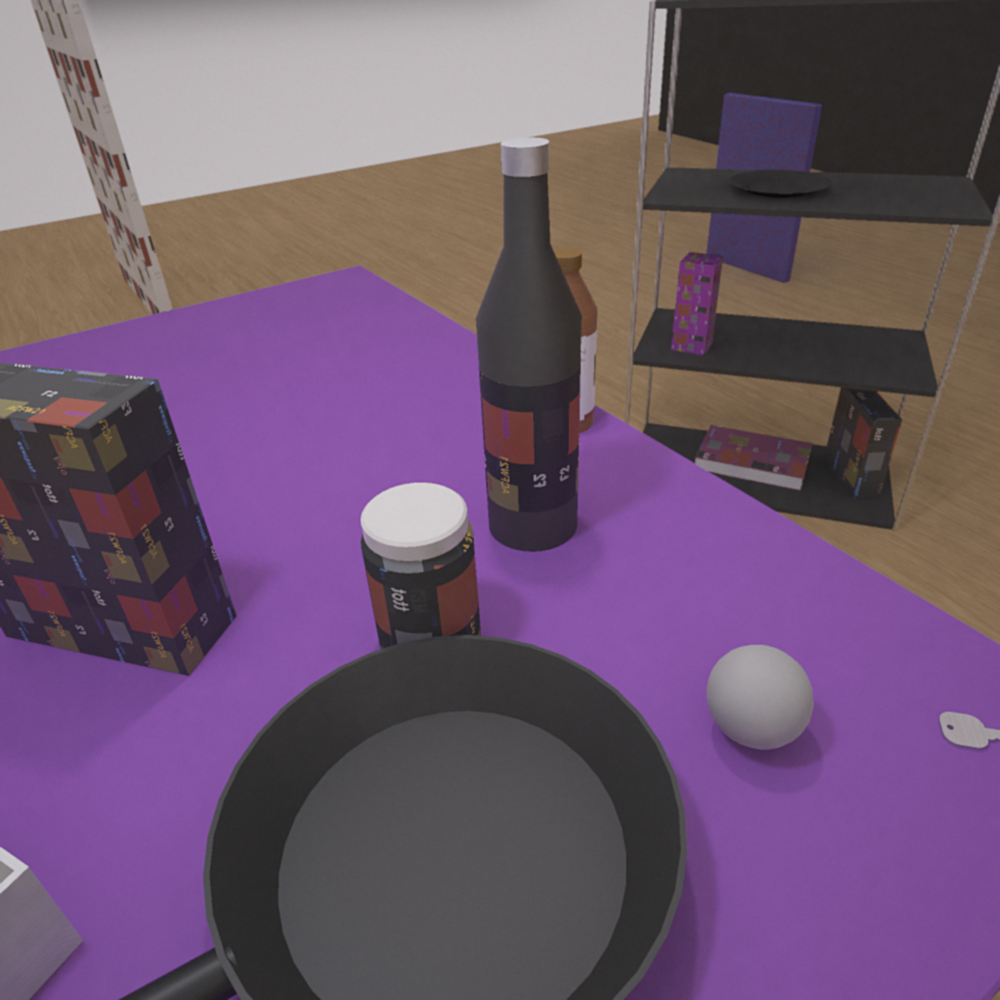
- The bottle at (529, 368) length? Reply in plain English.
- I'd guess 304 mm.
- With the gripper opened to 100 mm, will the jar at (420, 564) fit between the fingers?
- Yes.
- How much jaw opening does the ball at (760, 697) require? Reply in plain English.
- The ball at (760, 697): about 58 mm.
- Does the bottle at (529, 368) measure less than 180 mm from side to side?
- Yes.
- Which has the lower depth value, the ball at (760, 697) or the bottle at (529, 368)? Reply in plain English.
- The ball is closest.
